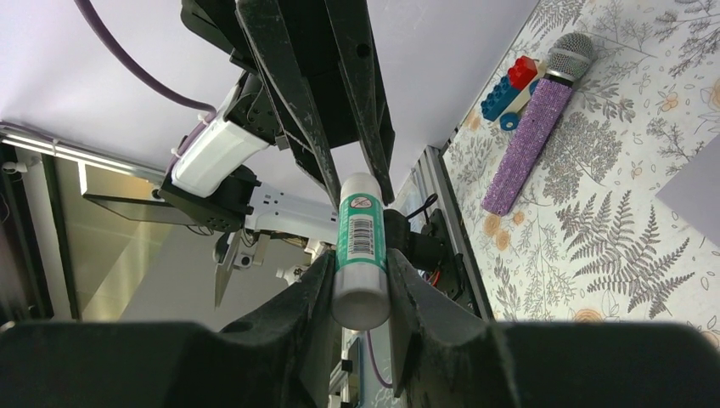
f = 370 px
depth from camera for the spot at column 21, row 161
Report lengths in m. 2.51
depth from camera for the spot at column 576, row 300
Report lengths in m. 0.37
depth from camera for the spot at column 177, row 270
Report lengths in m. 2.17
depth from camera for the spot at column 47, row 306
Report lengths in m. 3.54
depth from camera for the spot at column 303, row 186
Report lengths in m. 0.93
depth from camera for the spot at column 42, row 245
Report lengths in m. 3.12
